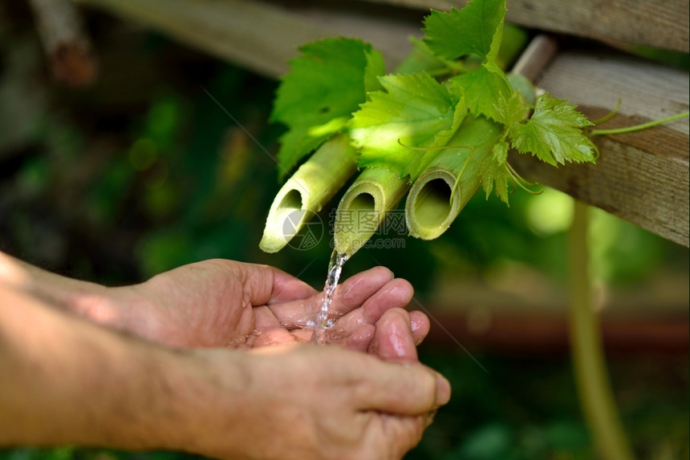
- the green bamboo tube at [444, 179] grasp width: 24 millimetres
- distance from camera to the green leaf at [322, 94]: 516 millimetres
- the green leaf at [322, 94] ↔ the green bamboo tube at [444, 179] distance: 93 millimetres
